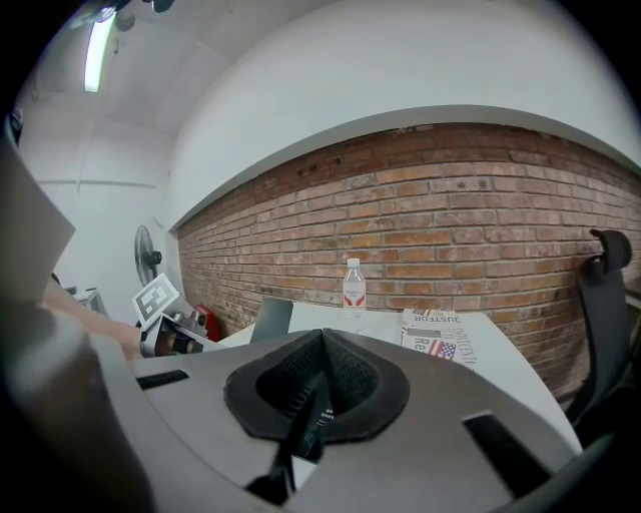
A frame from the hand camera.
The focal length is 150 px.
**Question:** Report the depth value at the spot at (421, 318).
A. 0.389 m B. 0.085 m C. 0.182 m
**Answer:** A

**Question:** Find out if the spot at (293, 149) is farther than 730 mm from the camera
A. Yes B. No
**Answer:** B

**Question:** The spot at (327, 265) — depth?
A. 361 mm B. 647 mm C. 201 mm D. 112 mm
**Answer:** B

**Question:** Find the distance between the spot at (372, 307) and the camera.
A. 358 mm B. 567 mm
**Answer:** B

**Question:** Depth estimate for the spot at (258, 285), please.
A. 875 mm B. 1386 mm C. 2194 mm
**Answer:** A

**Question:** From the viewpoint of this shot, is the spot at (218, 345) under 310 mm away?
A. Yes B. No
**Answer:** A

